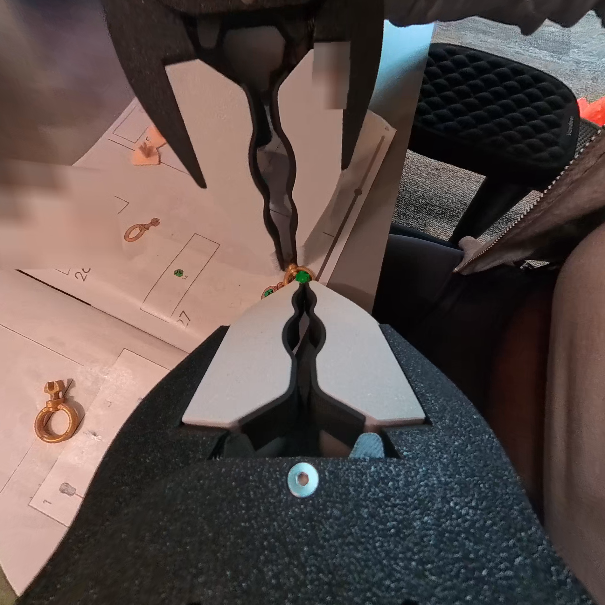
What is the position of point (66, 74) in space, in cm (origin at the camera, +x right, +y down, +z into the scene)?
(-16.7, -16.2, 18.2)

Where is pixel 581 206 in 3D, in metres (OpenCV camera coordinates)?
(0.151, -0.052, 0.138)

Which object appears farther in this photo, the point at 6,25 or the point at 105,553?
the point at 6,25

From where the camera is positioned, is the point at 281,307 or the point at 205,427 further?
the point at 281,307

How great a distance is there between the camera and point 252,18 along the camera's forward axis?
0.089 metres

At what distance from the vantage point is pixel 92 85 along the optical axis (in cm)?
18.0

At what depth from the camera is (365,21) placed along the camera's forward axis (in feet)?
0.293

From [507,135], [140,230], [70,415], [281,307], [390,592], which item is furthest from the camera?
[507,135]

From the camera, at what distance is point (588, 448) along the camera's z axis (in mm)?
103

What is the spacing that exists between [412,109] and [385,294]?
0.166 meters

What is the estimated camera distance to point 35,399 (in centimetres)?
13.2

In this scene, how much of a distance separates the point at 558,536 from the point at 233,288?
0.188 metres

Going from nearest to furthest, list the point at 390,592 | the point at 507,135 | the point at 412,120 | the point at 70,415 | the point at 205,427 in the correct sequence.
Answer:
the point at 390,592 < the point at 205,427 < the point at 70,415 < the point at 412,120 < the point at 507,135

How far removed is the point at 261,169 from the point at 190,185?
0.156ft

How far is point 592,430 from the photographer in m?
0.104

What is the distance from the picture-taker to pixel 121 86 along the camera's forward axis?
0.181 meters

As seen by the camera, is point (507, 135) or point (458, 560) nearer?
point (458, 560)

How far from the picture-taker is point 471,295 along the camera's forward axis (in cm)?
24.5

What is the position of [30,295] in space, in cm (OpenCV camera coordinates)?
(-15.2, -0.4, 14.4)

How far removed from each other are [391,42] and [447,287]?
21.9 centimetres

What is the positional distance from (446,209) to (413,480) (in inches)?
44.61

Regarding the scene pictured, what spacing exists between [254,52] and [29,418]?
20.2 centimetres

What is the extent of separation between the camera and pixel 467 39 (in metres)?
1.187
